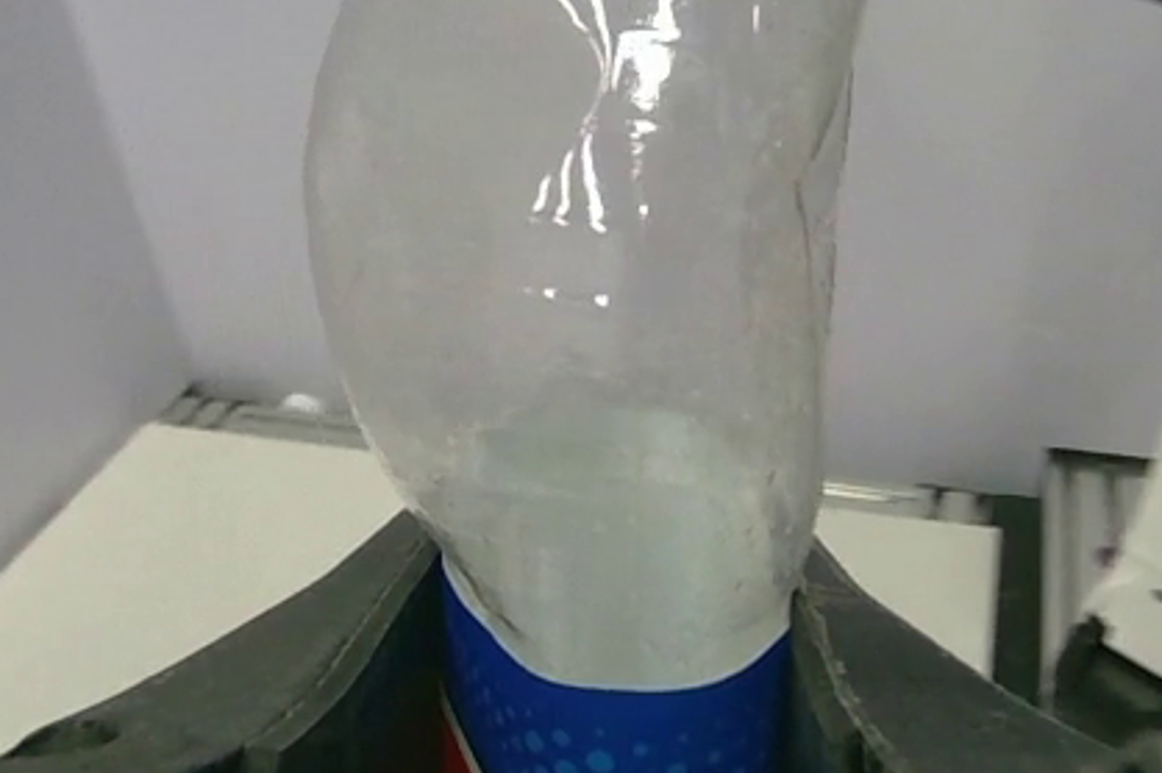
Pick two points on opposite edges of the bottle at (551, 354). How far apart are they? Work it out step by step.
Real size ≈ 3.9 cm
Edges: (330, 336), (818, 377)
Size in pixels = √((818 - 330)² + (377 - 336)²) = 490 px
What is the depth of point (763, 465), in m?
0.09
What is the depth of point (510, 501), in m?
0.09
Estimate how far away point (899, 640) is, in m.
0.10
